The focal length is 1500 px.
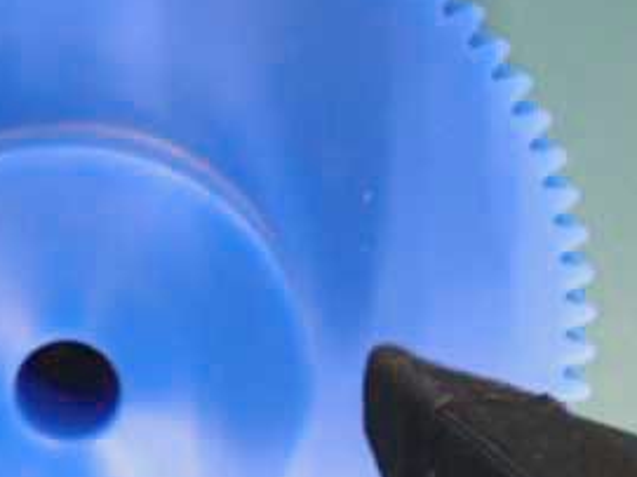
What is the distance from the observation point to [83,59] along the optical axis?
159 mm

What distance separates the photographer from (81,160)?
151mm

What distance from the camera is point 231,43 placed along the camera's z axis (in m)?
0.161

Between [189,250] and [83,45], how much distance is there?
0.025 meters

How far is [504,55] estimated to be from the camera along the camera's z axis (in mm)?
169

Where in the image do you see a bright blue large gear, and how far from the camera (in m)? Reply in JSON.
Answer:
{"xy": [66, 327], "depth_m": 0.157}

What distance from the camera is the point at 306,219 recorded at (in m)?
0.167

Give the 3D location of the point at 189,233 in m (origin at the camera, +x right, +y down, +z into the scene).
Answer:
(-0.013, -0.001, 0.155)

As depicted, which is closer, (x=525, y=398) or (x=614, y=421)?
(x=525, y=398)

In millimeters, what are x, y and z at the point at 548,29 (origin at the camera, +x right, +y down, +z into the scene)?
(27, -25, 182)

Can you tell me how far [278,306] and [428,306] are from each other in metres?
0.021

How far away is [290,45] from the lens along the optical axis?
163mm

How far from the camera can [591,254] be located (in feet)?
0.617

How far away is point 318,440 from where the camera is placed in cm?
17.3

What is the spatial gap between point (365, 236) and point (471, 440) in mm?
42
